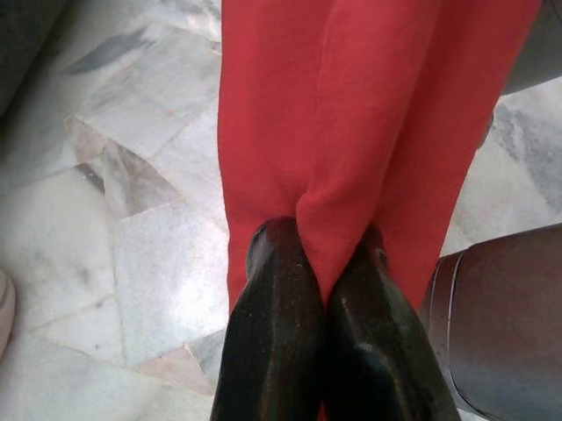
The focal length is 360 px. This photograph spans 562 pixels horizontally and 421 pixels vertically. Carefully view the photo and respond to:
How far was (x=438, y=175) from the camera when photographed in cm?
9.1

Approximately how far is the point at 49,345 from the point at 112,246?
21.4 cm

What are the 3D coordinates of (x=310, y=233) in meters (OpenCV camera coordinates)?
(0.005, 0.004, 0.063)

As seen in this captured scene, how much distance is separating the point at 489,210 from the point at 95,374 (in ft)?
2.751

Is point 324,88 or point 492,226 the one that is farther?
point 492,226

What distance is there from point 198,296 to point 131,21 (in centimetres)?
67.6

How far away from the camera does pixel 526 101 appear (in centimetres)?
79.6

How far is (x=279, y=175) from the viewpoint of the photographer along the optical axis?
8.9 cm

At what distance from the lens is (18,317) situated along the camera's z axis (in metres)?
0.692

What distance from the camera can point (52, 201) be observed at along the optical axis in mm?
764

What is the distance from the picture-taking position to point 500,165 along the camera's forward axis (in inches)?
30.06

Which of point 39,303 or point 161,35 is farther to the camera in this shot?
point 161,35

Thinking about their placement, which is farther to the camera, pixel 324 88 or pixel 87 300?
pixel 87 300

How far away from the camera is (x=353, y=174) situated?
5.9 cm

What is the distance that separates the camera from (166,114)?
0.788 meters

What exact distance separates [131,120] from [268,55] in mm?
801

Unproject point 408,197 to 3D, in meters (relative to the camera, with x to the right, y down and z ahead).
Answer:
(0.032, -0.003, 0.090)

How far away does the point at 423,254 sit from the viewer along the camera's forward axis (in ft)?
0.335

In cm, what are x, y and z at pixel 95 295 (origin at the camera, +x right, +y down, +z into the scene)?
(-36.5, 16.9, 69.4)

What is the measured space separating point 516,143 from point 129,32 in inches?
36.33

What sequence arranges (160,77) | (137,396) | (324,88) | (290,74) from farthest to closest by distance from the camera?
(160,77) → (137,396) → (290,74) → (324,88)

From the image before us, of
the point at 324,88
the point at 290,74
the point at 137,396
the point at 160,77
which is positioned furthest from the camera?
the point at 160,77
